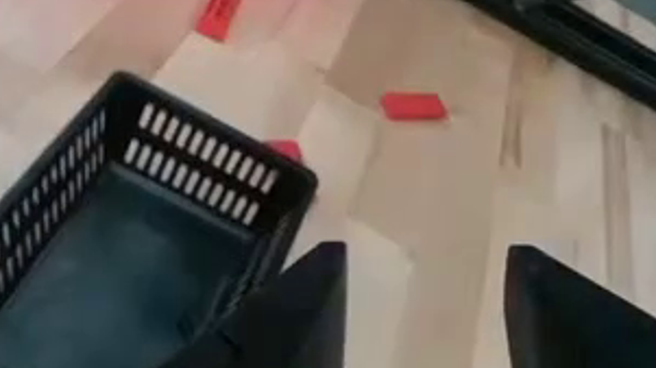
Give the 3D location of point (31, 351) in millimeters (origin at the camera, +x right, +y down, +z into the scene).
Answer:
(-125, 71, 306)

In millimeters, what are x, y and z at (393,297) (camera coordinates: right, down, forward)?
(38, 64, 406)

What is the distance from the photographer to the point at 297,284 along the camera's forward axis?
0.293ft

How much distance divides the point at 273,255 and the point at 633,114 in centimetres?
46.9

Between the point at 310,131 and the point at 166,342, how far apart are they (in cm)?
17.9

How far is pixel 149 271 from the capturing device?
1.153ft

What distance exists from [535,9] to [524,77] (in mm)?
87

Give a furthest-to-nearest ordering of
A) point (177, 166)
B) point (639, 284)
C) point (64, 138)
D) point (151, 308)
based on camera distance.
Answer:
point (639, 284)
point (177, 166)
point (151, 308)
point (64, 138)

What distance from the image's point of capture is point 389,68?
1.774ft

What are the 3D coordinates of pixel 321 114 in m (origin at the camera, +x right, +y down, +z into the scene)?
(-0.004, -0.047, 0.476)

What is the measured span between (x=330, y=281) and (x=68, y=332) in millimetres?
260

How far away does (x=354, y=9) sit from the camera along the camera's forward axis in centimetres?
57.0

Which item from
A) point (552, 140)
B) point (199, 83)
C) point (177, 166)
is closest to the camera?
point (177, 166)

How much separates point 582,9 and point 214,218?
49.4cm

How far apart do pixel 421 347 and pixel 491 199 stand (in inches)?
5.65

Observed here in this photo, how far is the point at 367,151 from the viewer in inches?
18.56

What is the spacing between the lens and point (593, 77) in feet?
2.208

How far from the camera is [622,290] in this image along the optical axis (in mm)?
493

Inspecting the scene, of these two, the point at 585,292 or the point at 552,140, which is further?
the point at 552,140

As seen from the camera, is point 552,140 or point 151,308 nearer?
point 151,308

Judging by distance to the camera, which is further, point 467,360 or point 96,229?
point 467,360

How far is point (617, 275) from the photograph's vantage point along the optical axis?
0.503m

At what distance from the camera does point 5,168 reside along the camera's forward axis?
13.97 inches
